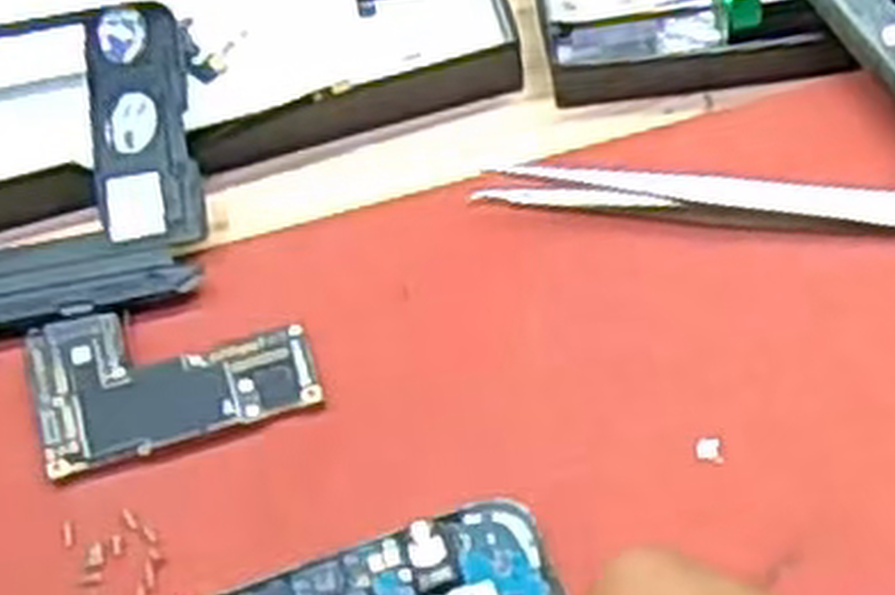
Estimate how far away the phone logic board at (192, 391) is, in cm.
31.1
